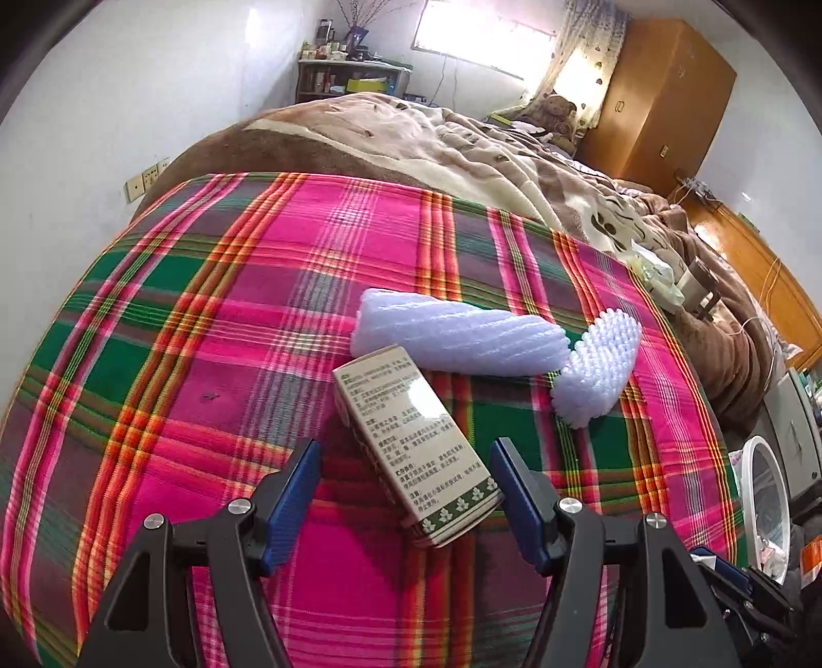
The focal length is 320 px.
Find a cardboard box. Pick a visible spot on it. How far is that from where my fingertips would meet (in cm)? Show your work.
Where the fingertips would meet: at (407, 443), depth ~ 13.1 cm
Cardboard box: at (416, 444), depth ~ 10.2 cm
Forward = object depth - fingertip depth = 10.2 - 13.1 = -2.9 cm
Right of the fingertips ~ 0.3 cm
Down from the fingertips ~ -0.7 cm
Total distance = sqrt(forward**2 + right**2 + down**2) = sqrt((-2.9)**2 + 0.3**2 + (-0.7)**2) = 3.0 cm
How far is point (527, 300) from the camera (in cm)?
21.9
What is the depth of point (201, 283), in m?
0.157
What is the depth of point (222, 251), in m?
0.176
